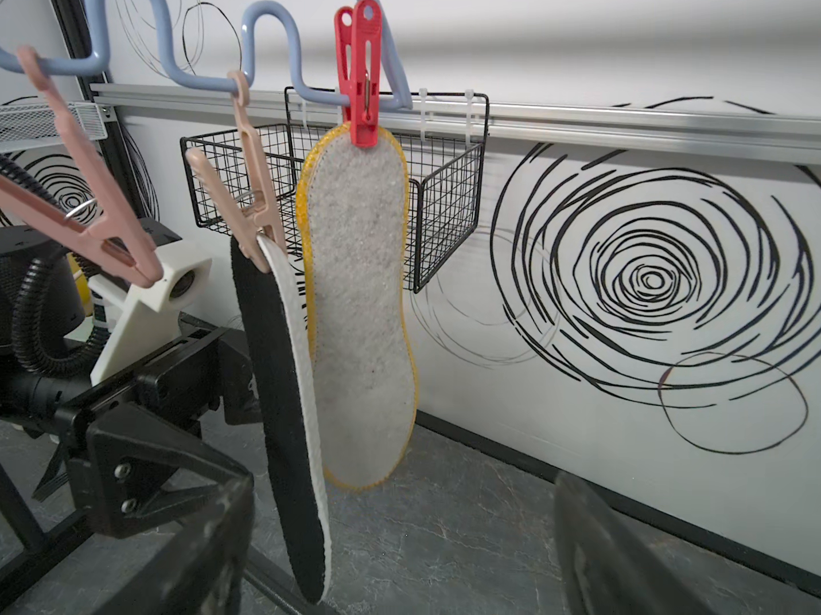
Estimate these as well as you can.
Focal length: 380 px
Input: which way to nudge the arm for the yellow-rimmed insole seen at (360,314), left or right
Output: left
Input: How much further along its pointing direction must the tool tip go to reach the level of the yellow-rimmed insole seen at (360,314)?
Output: 10.4 centimetres
